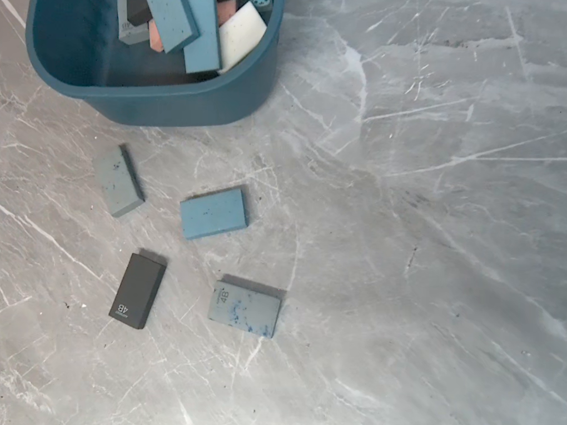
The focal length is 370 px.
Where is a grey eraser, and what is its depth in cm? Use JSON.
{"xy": [115, 178], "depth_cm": 27.4}
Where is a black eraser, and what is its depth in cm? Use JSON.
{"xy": [142, 278], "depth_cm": 26.0}
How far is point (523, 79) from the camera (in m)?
0.24
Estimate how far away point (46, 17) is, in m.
0.25
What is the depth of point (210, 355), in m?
0.25
